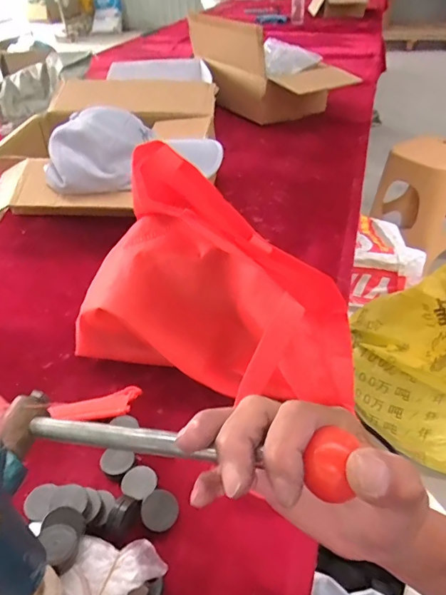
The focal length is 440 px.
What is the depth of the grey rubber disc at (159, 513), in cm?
39.1
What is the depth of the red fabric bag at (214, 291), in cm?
46.5
